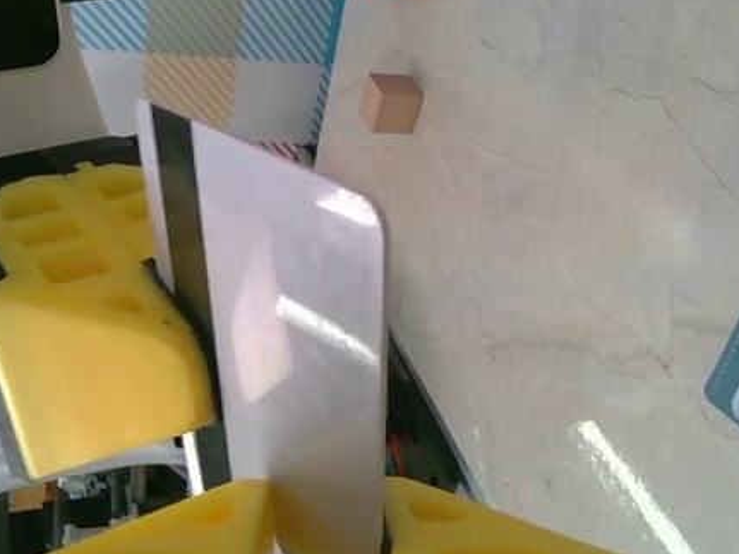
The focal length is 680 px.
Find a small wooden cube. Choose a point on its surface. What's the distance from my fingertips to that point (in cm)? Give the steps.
Where the fingertips would meet: pixel (319, 512), depth ≈ 9.3 cm
Small wooden cube: pixel (391, 96), depth ≈ 44.2 cm
Forward = object depth - fingertip depth = 44.2 - 9.3 = 34.9 cm
Right of the fingertips ≈ 5.3 cm
Down from the fingertips ≈ -14.1 cm
Total distance = √(forward² + right² + down²) = √(34.9² + 5.3² + (-14.1)²) = 38.0 cm
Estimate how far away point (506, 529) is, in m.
0.07
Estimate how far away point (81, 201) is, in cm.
12.9
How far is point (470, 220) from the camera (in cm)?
39.2
